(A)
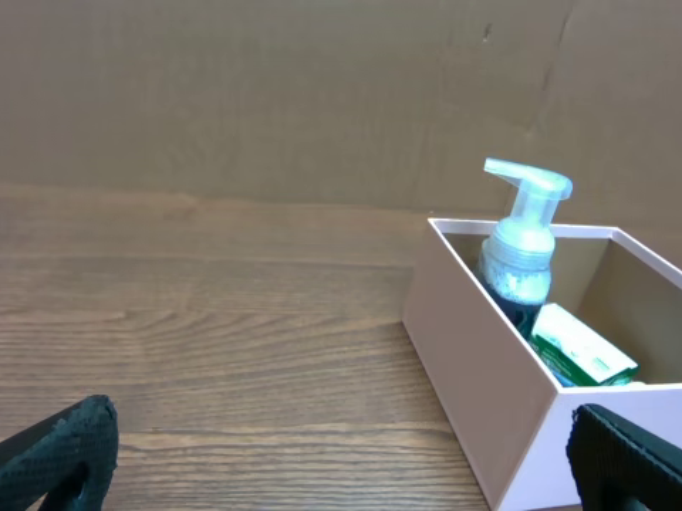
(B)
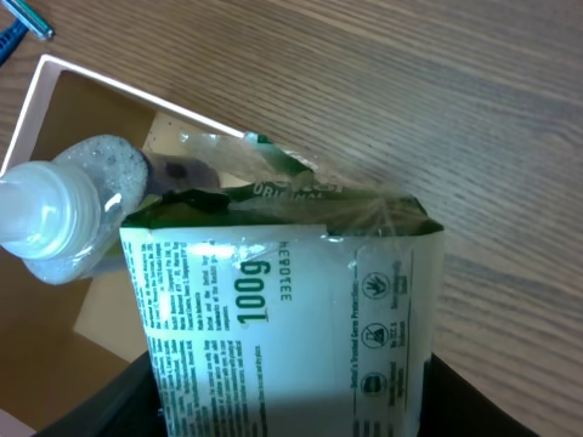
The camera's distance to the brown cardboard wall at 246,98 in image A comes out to 54.3 cm.
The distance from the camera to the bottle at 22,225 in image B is 14.4 cm.
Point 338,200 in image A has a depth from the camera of 63.0 cm.
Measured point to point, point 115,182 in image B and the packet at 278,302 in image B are 13.9 cm apart.
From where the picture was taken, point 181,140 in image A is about 55.7 cm away.
